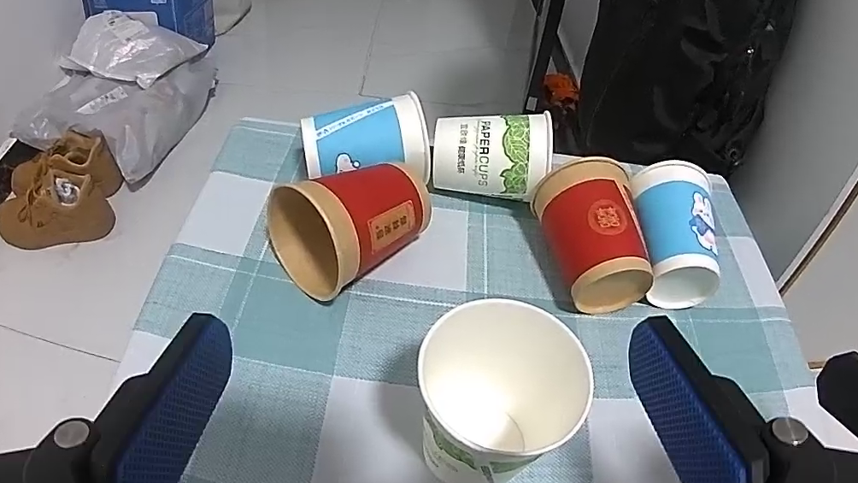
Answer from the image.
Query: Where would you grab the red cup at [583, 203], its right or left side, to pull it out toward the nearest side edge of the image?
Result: right
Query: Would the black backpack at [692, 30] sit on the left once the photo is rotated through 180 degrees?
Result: yes
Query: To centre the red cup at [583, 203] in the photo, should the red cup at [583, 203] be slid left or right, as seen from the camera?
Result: left
